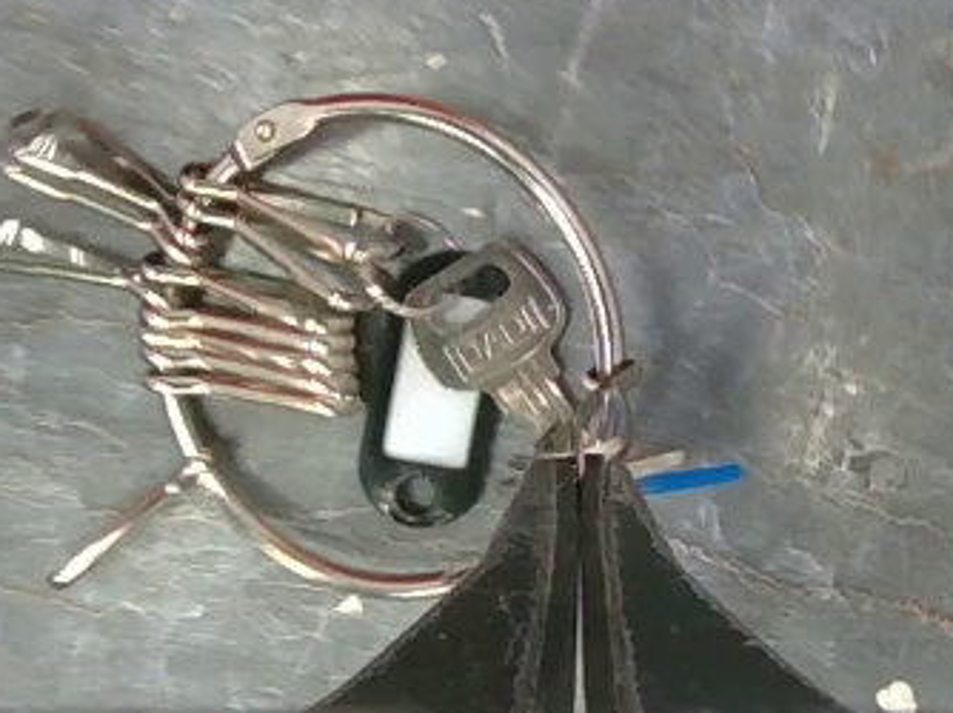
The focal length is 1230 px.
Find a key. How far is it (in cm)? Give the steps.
Pixel: (489, 343)
Edges: (459, 261), (545, 432)
Span in pixels = sqrt((545 - 459)^2 + (432 - 261)^2) = 191 px
Actual span ≈ 3.2 cm
Distance = focal length * actual span / span in pixels = 1230 * 3.2 / 191 = 20.6 cm
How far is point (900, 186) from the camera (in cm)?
20.3
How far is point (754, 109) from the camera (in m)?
0.203
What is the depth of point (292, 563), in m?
0.219
